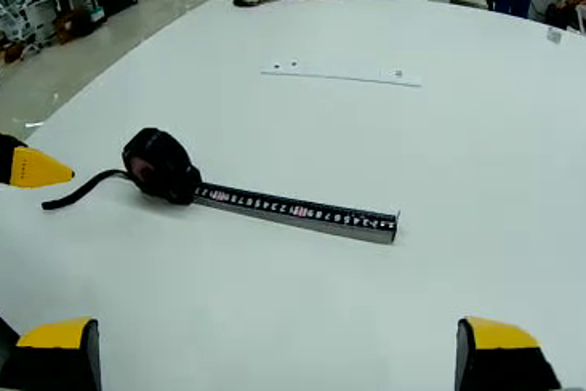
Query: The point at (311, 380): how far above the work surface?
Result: It's 0.0 inches up.
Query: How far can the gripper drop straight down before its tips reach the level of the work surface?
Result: The tips are 6.4 inches up.
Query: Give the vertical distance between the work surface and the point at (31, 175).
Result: Its height is 6.8 inches.
